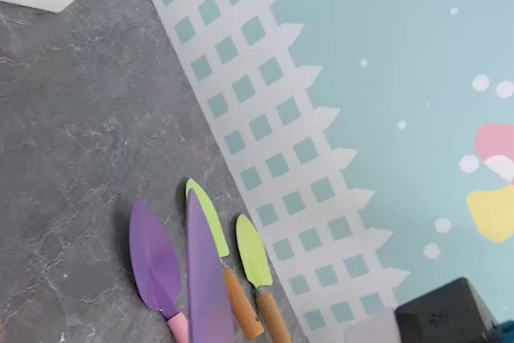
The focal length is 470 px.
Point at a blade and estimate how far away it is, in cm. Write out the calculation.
Location: (155, 264)
Edge pixels: (140, 200), (167, 318)
Span in the image = √((167 - 140)² + (318 - 200)²) = 121 px
Physical span ≈ 11.2 cm
Distance from the camera = focal length × physical span / span in the image = 470 × 11.2 / 121 = 43.5 cm
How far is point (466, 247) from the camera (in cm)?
63.4
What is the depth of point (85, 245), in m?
0.414
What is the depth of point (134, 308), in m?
0.437
